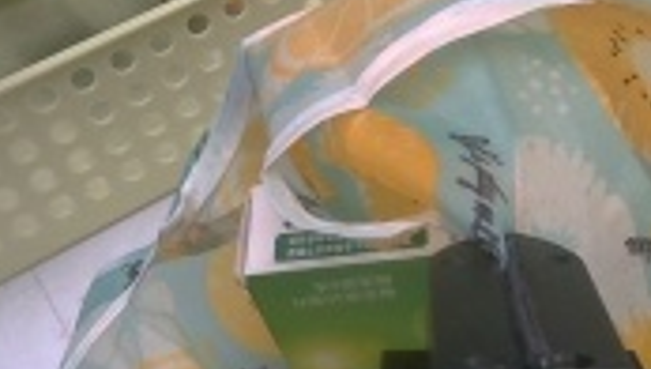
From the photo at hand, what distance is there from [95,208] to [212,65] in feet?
0.243

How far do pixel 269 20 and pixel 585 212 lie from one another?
19.8cm

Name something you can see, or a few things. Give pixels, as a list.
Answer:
- carton (336, 303)

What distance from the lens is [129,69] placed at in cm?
30.9

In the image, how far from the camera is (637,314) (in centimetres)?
13.5

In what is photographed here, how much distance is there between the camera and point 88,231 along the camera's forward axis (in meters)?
0.343

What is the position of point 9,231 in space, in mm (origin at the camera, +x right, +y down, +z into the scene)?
(-118, 19, 325)

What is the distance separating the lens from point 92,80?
304mm

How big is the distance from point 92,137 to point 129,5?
0.160 m

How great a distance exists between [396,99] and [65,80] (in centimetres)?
17.6

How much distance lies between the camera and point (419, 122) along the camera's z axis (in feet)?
0.508

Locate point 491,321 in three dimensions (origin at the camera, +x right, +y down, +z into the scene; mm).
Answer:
(18, 15, 88)

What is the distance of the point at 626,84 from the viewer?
0.155m

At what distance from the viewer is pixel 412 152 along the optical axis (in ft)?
0.498

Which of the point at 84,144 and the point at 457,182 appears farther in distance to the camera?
the point at 84,144

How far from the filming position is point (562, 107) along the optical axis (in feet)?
0.513
